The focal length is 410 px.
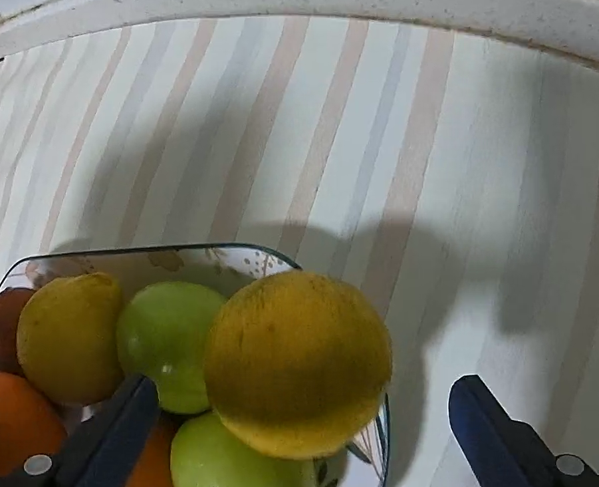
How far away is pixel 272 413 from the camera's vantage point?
0.338 ft

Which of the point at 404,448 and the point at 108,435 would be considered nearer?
the point at 108,435

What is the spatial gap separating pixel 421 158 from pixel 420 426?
11.9 cm

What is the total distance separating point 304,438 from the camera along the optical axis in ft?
0.343

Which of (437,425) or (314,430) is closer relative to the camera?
(314,430)

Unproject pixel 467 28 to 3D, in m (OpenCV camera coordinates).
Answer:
(0.087, -0.113, 0.181)

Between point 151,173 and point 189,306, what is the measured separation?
0.368 ft

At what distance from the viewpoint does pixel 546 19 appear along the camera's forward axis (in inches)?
5.83

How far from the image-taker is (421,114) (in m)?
0.182

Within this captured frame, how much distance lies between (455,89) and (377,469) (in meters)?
0.171

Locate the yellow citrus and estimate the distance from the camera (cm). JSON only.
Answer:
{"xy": [298, 363], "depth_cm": 10.3}

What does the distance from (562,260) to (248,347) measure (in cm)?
13.6

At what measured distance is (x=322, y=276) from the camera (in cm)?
12.1

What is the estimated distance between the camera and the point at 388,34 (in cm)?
19.5

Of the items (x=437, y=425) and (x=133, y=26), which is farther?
(x=133, y=26)

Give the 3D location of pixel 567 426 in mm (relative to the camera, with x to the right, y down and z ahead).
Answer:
(116, 77, 137)

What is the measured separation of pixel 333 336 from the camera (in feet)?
0.346

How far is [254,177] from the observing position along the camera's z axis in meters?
0.204
